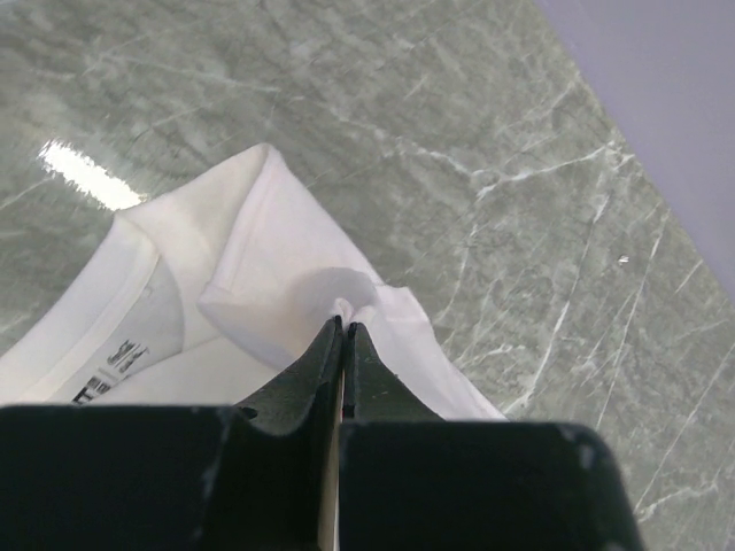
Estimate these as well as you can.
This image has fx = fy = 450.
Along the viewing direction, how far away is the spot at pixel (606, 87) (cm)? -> ~39.6 cm
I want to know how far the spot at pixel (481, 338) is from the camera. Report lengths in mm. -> ~362 mm
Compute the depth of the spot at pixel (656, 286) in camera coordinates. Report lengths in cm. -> ~47.4 cm
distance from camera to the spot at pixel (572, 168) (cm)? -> ~39.8 cm
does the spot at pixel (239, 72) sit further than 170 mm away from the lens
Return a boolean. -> True
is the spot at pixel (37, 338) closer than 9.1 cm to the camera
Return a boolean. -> False
